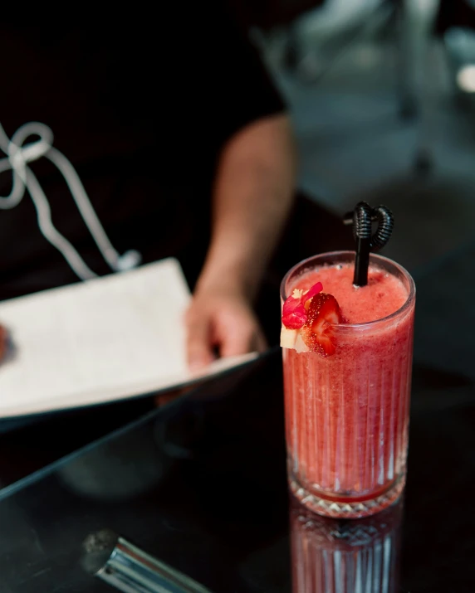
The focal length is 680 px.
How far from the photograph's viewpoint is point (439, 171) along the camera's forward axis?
247 cm

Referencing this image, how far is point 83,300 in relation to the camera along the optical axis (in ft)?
2.86

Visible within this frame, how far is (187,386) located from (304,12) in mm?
2679

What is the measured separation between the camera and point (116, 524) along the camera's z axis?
582mm

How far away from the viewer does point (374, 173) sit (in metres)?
2.51

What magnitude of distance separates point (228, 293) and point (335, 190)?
1595 millimetres

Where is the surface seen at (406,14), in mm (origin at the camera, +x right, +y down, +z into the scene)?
(653, -1091, 2643)

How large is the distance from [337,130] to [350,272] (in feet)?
7.97

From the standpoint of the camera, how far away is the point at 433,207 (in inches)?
89.5

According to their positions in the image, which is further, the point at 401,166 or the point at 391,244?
the point at 401,166

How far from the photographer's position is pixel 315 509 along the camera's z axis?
0.56 m

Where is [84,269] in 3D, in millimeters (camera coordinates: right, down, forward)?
(-218, -39, 974)

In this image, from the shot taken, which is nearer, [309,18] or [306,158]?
[306,158]

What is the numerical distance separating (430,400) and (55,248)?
551 millimetres

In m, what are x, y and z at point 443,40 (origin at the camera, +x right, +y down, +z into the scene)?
(0.77, -0.96, 2.56)

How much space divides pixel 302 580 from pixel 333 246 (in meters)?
0.51

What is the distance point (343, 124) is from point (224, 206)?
6.42ft

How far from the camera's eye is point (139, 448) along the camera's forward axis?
666 millimetres

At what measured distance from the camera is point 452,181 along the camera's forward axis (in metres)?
2.41

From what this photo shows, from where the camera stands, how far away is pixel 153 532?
571 millimetres

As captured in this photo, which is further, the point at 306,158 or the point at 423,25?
the point at 423,25

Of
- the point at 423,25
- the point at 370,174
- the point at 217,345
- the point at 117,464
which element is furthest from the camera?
the point at 423,25

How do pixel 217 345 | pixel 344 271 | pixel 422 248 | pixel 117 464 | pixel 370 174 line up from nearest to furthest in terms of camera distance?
pixel 344 271 < pixel 117 464 < pixel 217 345 < pixel 422 248 < pixel 370 174
